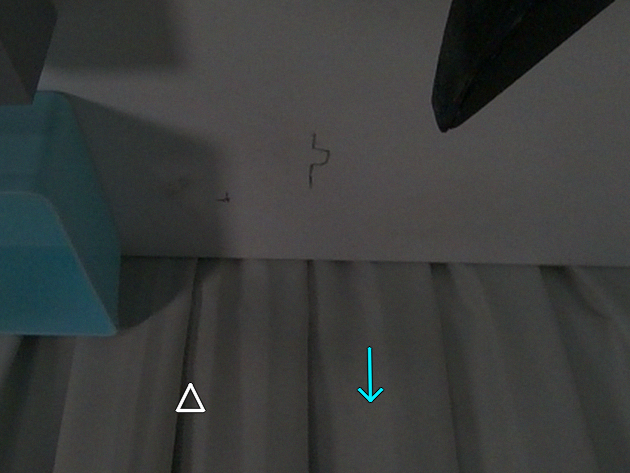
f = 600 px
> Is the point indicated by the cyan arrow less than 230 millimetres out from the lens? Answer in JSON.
{"estimate": false}
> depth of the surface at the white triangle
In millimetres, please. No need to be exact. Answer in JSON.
{"estimate_mm": 552}
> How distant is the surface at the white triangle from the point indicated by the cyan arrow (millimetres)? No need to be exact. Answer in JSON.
{"estimate_mm": 170}
